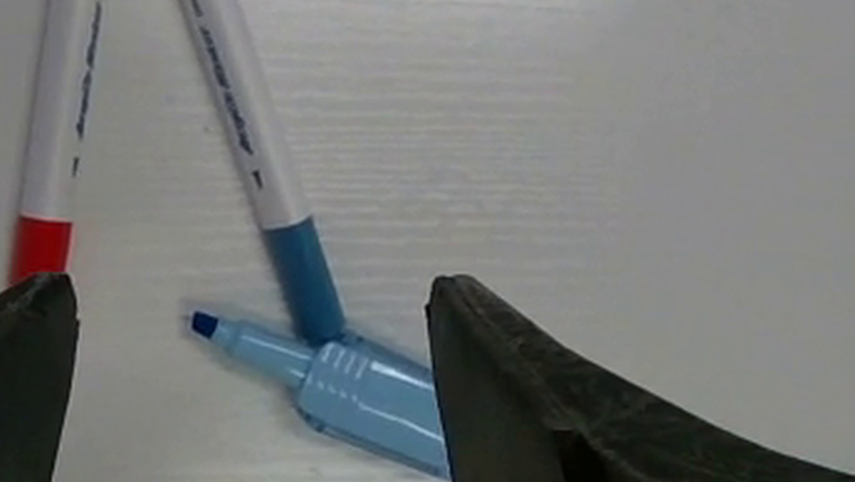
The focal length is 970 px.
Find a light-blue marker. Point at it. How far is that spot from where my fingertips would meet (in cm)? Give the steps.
Where the fingertips would meet: at (247, 293), depth ≈ 14.9 cm
Light-blue marker: at (364, 394), depth ≈ 24.4 cm
Forward = object depth - fingertip depth = 24.4 - 14.9 = 9.5 cm
Right of the fingertips ≈ 2.6 cm
Down from the fingertips ≈ 3.6 cm
Total distance = sqrt(forward^2 + right^2 + down^2) = sqrt(9.5^2 + 2.6^2 + 3.6^2) = 10.5 cm
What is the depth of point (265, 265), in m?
0.249
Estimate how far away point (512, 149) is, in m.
0.264
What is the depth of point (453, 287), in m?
0.137
